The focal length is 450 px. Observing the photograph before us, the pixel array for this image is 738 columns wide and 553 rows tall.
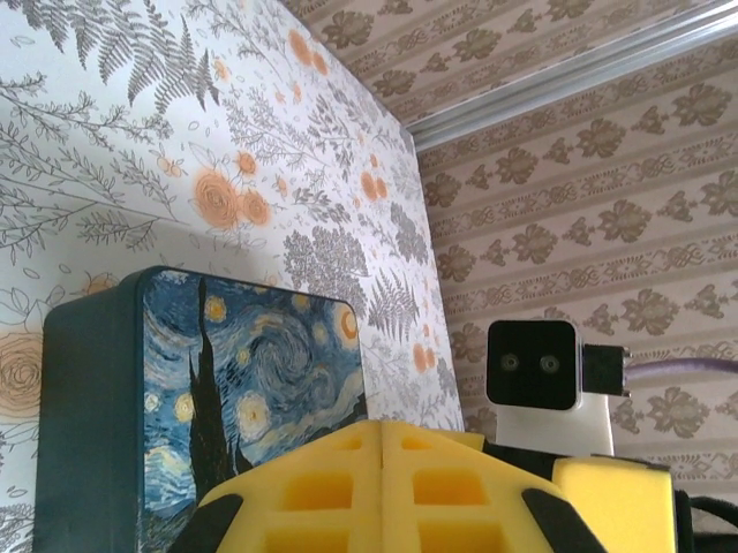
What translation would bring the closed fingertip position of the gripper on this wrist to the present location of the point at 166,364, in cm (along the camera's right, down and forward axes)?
(-8.6, 0.1, 8.8)

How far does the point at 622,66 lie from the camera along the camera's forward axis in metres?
0.696

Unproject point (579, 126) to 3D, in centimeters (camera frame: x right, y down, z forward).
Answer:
(33.6, -24.6, 72.7)

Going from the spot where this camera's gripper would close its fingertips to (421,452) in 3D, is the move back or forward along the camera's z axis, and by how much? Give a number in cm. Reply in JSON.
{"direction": "back", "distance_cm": 1.8}

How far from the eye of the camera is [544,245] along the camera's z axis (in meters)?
0.727

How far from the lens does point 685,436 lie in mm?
607

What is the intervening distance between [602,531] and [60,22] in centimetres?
34.8

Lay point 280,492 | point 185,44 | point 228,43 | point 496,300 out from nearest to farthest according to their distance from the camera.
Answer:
point 280,492, point 185,44, point 228,43, point 496,300

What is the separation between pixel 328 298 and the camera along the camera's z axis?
11.76 inches

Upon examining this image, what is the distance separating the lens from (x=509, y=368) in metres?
0.203

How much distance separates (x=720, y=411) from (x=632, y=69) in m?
0.519

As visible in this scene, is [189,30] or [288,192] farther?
[288,192]

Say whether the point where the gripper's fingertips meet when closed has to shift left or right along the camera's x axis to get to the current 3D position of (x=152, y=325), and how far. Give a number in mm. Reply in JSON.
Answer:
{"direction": "left", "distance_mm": 91}

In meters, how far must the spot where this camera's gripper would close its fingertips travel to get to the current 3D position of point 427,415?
0.520

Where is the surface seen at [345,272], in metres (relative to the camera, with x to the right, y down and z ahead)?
(-0.030, -0.005, 0.483)

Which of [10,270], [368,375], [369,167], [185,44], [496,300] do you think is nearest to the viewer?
[10,270]

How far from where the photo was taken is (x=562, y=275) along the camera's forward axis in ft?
2.322

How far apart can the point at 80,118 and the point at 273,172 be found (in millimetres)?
174

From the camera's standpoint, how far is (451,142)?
0.833 metres

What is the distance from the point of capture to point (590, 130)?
0.717 m

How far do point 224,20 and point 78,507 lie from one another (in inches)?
15.21

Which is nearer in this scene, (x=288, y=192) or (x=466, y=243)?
(x=288, y=192)

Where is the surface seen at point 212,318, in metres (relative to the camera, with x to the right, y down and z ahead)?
(-0.075, 0.019, 0.209)

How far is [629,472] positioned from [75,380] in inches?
8.23

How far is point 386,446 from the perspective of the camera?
0.077m

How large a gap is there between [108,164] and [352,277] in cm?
27.5

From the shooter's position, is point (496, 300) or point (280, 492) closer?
point (280, 492)
